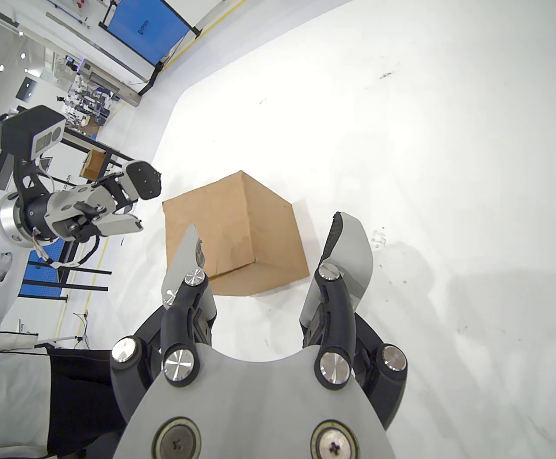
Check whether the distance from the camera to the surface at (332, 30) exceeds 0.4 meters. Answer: no
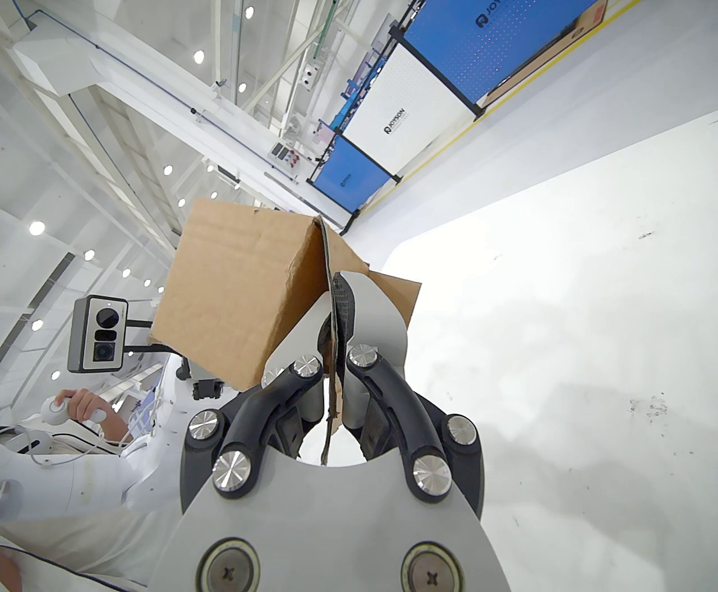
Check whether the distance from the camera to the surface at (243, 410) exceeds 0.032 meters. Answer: yes
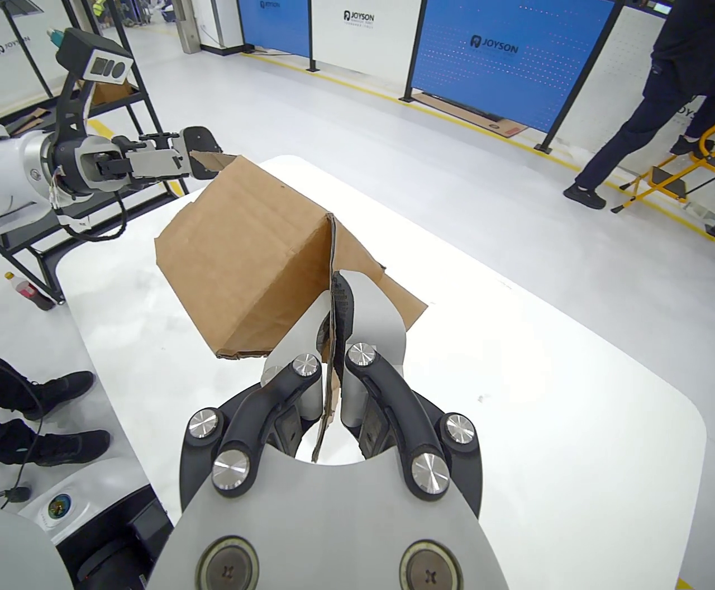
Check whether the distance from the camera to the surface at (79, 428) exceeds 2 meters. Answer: no
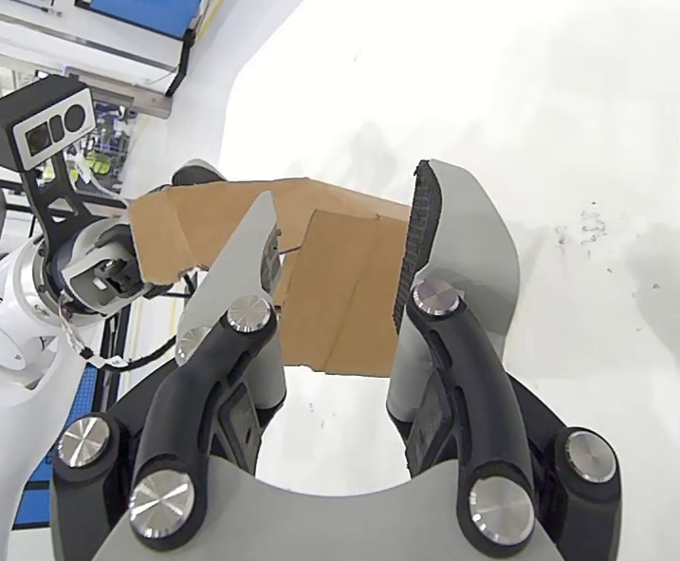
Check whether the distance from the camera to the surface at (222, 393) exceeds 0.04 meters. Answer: yes
